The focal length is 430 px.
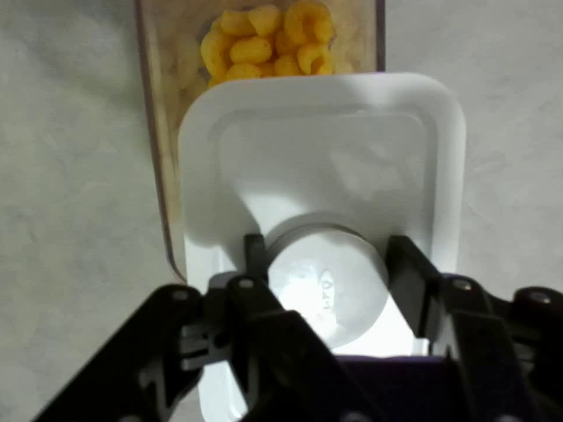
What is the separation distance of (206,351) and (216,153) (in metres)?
0.08

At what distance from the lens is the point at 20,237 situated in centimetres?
36.6

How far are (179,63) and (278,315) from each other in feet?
0.91

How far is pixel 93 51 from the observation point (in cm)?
32.7

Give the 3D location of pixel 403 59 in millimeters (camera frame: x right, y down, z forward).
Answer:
(90, -112, 327)

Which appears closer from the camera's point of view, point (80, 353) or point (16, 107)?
point (16, 107)

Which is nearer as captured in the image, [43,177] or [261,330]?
[261,330]

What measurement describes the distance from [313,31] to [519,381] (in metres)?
0.25

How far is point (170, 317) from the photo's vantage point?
105 millimetres

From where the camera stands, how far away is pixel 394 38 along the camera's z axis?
0.32 metres

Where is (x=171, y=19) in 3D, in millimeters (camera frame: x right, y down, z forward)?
(-83, -145, 320)

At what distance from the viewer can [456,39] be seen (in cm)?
32.3

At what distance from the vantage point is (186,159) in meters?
0.16

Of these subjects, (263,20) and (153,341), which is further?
(263,20)

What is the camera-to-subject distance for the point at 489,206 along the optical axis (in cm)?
35.5

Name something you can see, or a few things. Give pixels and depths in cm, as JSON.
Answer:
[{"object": "lid", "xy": [321, 157], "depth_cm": 16.7}]

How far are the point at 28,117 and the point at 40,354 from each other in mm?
223

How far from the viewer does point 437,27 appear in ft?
1.05
